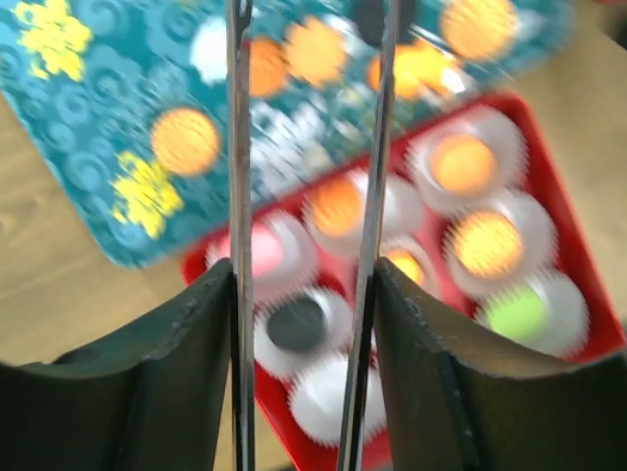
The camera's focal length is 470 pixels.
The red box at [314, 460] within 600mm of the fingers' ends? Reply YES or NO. YES
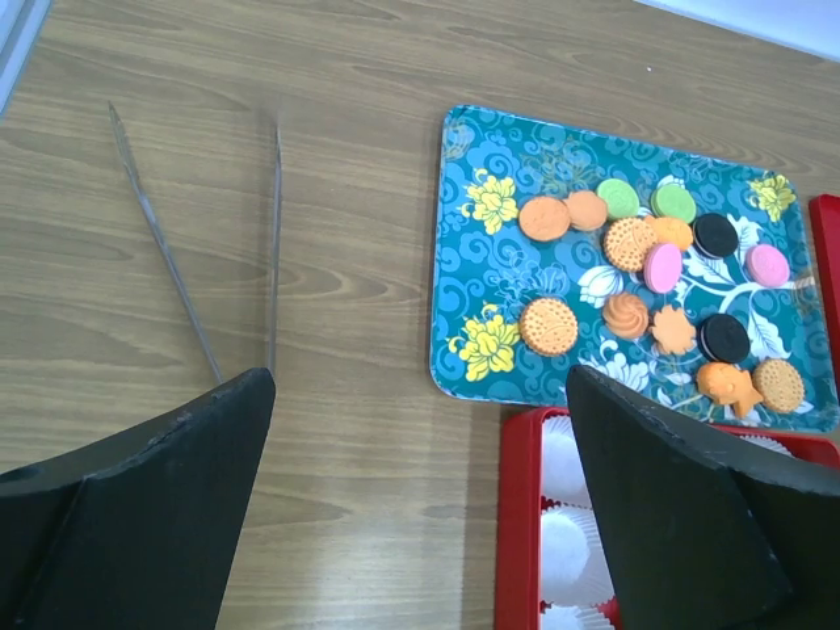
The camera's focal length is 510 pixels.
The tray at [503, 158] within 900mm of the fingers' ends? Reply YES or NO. YES
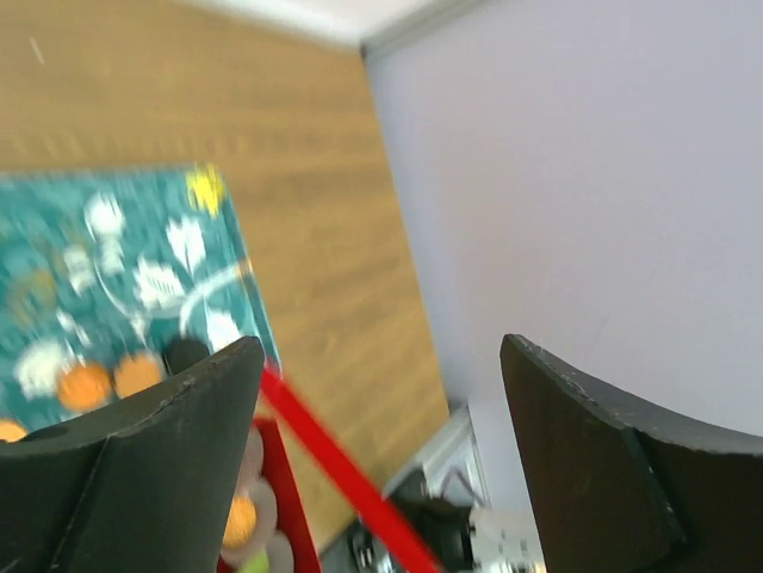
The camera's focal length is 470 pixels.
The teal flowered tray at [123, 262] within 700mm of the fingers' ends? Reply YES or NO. YES
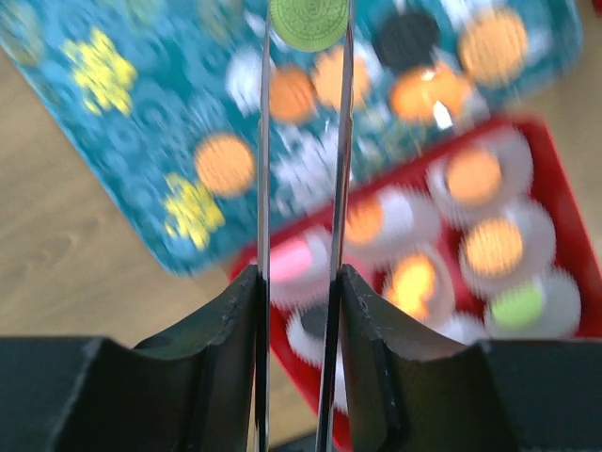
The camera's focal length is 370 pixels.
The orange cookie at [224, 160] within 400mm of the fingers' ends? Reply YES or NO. YES
